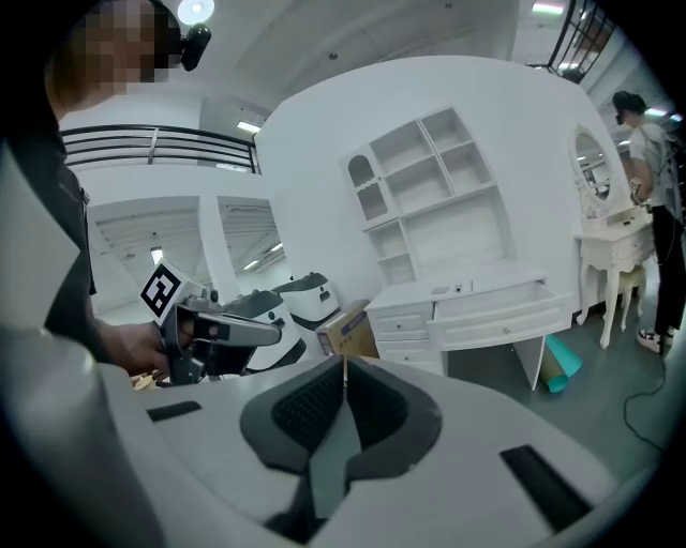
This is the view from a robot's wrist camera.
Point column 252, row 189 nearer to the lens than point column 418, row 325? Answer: No.
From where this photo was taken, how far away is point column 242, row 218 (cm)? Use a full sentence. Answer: The scene depth at point column 242, row 218 is 247.1 cm.
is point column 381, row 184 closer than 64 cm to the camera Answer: No.
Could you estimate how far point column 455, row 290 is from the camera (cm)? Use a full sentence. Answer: Point column 455, row 290 is at a depth of 75.0 cm.
